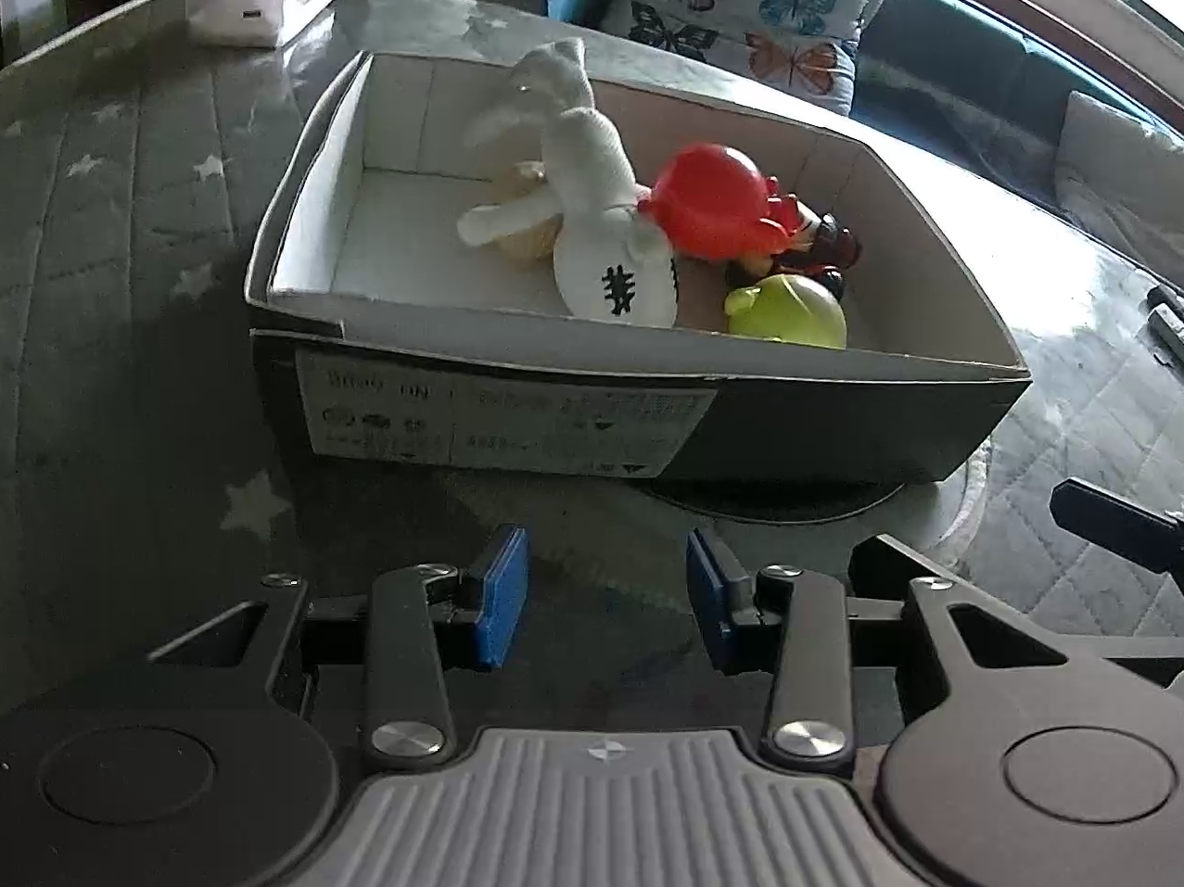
To slide the black shoebox toward the yellow-green toy at (790, 309), which way should I push it, left or right, from the camera's view?
right
Reading the scene right to left like a line of text, which comes first, the black shoebox or the yellow-green toy at (790, 309)?
the yellow-green toy
